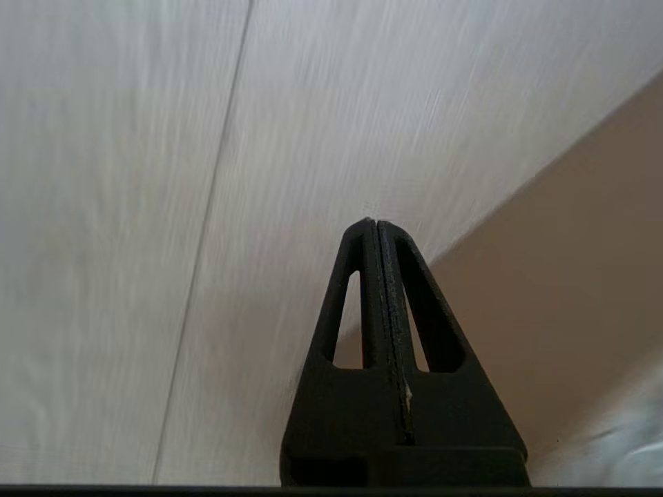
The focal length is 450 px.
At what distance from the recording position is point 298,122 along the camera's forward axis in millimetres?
219

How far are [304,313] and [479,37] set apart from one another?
172 mm

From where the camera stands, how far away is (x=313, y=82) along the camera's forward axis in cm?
21.7

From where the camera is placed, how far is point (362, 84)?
0.724 feet

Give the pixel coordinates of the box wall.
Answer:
(619,228)

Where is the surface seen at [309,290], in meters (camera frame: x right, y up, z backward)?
(-0.012, -0.023, -0.247)

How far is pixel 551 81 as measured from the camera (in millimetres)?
242

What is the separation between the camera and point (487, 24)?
228 mm

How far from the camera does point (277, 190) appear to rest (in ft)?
0.741

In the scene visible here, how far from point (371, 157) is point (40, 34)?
157 millimetres

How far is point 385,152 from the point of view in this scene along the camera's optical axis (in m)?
0.230

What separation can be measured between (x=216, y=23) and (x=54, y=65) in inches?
2.87

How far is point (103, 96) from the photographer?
0.659 ft

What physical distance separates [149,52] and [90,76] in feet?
0.094

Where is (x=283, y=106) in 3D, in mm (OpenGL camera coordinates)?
(-23, 68, -217)
